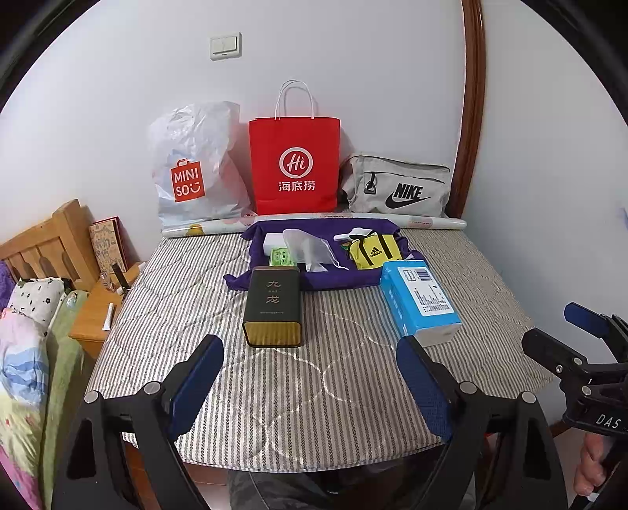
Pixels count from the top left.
The blue box at (420, 300) is the target. Does the grey Nike bag at (397, 188) need to go farther from the camera or closer to it to reach it? Answer with one word. Answer: closer
Left or right: which way does the blue box at (420, 300) travel to reach the red paper bag at (294, 165) in this shot? Answer: left
Take the Miniso plastic bag at (192, 169) as the reference point: in the frame, is the purple cloth at (338, 275) up or down from it? Answer: down
